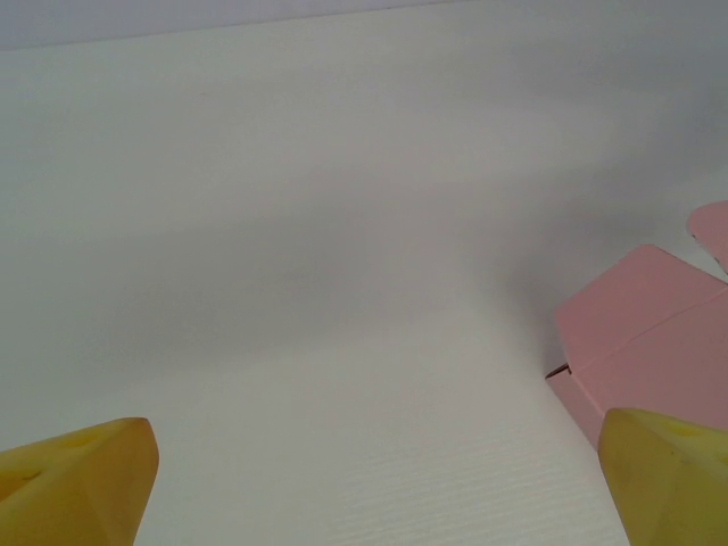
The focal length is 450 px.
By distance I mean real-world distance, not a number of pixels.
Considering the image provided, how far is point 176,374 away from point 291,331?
3.18 inches

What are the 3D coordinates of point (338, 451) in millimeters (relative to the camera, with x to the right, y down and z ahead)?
(-14, 112, 280)

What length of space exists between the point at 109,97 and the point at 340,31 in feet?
0.75

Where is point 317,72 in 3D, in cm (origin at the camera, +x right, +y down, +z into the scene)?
(-4.1, -19.1, 42.2)

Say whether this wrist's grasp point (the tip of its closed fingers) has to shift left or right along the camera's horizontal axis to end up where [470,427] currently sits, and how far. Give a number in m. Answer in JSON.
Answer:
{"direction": "right", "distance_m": 0.069}

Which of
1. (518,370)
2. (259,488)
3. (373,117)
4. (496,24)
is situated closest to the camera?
(259,488)

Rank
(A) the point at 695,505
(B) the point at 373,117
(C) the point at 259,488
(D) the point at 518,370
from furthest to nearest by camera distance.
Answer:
1. (B) the point at 373,117
2. (D) the point at 518,370
3. (C) the point at 259,488
4. (A) the point at 695,505

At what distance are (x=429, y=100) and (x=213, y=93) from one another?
0.651 ft

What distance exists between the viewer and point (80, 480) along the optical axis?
0.07 metres

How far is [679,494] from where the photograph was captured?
0.231 ft

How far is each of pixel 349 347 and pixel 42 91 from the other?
1.195 ft

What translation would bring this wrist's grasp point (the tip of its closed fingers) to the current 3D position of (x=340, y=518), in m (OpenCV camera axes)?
(-0.014, 0.112, 0.171)

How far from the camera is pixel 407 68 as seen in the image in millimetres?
429

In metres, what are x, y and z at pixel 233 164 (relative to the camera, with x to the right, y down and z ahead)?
(-0.106, -0.091, 0.372)

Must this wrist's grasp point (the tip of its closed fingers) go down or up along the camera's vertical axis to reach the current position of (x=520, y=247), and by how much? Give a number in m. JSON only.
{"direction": "up", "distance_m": 0.055}

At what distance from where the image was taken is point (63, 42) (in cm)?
43.3

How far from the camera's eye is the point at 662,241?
0.36 metres

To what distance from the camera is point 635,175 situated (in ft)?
1.26

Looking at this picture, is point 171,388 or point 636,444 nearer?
point 636,444

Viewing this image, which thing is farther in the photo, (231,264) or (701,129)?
(701,129)

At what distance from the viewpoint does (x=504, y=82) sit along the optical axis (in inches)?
16.79

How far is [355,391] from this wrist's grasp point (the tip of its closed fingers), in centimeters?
20.8

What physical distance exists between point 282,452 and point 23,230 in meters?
0.26

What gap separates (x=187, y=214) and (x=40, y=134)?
0.16m

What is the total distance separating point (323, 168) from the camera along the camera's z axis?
0.37 meters

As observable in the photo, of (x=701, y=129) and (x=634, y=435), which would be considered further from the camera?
(x=701, y=129)

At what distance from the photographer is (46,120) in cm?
38.4
